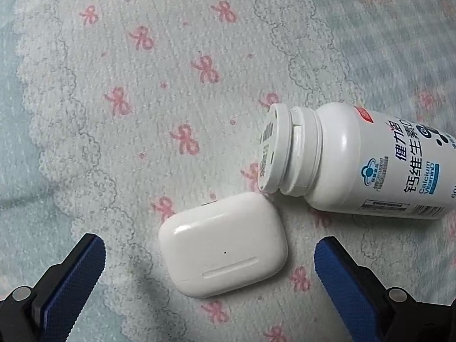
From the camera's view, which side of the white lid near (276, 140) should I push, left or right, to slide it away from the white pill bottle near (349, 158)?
right
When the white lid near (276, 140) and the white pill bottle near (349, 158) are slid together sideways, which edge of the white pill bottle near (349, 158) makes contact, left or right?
left
